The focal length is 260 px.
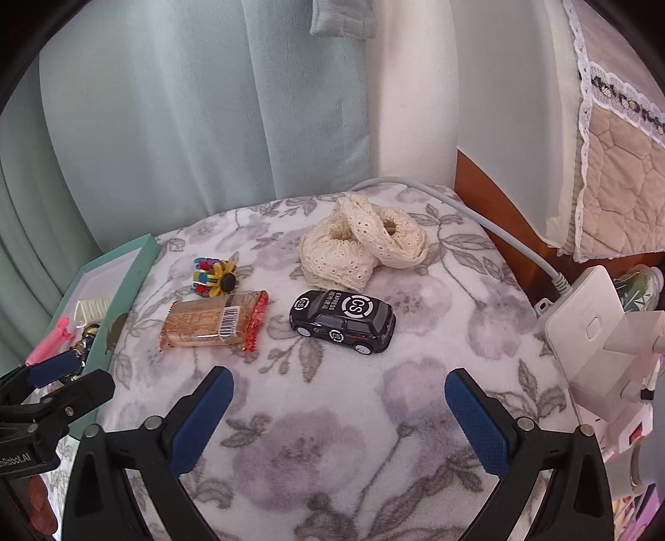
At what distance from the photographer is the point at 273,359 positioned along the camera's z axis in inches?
6.54

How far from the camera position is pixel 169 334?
0.168 m

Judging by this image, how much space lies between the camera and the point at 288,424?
134 mm

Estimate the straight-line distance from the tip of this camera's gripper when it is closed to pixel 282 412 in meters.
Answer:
0.050

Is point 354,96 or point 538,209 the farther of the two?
point 354,96

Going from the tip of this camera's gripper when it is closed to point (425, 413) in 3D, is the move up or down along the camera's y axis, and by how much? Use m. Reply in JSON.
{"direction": "down", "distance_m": 0.031}

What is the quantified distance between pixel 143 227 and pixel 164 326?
25.8 centimetres

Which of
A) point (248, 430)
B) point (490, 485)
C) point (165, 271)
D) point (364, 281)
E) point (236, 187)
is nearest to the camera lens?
point (490, 485)

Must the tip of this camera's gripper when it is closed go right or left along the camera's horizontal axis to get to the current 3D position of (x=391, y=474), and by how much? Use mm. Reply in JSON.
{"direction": "right", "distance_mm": 28}

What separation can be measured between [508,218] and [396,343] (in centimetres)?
15.5

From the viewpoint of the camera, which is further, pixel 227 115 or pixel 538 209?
pixel 227 115

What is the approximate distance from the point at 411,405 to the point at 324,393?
0.052 m

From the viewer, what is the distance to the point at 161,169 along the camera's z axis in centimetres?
25.3

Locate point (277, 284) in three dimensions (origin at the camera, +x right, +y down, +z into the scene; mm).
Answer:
(-50, -7, 214)

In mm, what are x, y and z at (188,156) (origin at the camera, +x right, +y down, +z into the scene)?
(-185, -171, 247)

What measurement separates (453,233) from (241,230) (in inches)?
9.27

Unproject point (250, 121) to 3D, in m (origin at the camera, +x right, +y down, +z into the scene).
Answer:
(-0.097, -0.192, 0.227)

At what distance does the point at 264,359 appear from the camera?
6.59 inches

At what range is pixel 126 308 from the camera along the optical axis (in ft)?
0.734

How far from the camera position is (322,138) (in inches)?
9.98

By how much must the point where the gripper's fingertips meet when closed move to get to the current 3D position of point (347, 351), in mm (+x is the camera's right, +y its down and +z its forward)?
(6, 1, 33)

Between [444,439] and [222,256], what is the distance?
26.3 cm

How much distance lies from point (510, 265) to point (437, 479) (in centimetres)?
18.6

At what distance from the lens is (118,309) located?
0.690 feet

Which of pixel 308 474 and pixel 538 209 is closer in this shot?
pixel 308 474

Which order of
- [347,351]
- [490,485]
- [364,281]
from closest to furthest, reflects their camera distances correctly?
1. [490,485]
2. [347,351]
3. [364,281]

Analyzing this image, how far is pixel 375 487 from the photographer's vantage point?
4.06 inches
